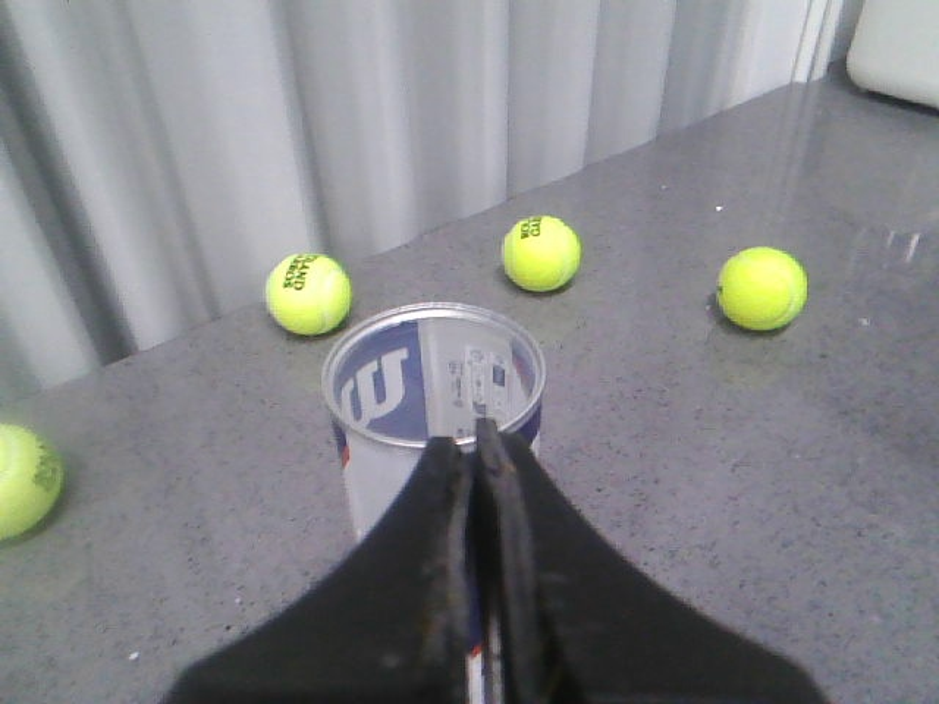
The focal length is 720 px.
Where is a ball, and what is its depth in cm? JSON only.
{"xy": [308, 292], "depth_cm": 55.9}
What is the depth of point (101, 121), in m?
0.513
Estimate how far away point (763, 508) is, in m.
0.443
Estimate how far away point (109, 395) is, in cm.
55.1
